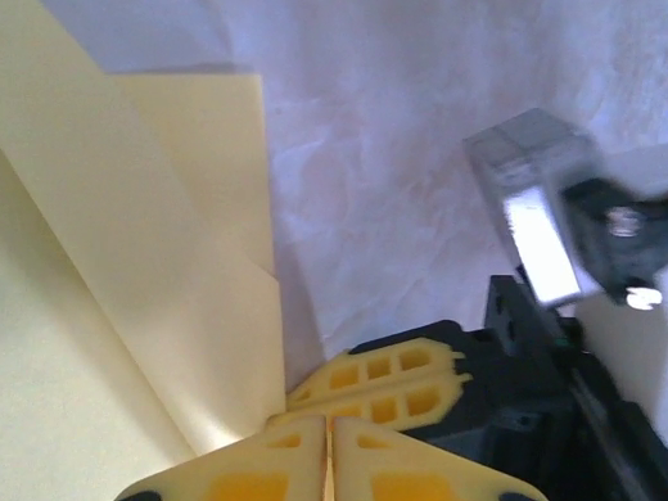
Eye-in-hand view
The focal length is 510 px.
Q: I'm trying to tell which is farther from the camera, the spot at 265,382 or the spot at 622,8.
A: the spot at 622,8
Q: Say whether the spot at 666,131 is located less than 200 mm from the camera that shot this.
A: no
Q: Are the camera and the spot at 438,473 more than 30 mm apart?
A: yes
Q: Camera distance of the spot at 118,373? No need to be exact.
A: 125 mm
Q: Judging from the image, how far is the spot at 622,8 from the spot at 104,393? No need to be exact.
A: 357 mm
